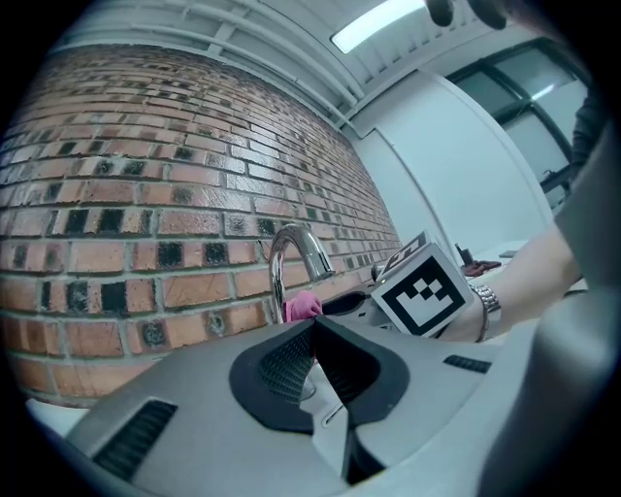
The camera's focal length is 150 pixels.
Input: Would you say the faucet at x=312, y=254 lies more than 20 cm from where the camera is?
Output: no
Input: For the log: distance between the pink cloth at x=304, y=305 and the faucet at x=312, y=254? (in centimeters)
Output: 10.0 cm
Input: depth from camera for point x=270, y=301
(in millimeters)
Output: 282 mm
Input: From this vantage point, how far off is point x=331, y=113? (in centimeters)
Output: 167.1 cm
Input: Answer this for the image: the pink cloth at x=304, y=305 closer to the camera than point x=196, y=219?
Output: yes
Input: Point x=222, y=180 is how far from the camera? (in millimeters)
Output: 298 mm
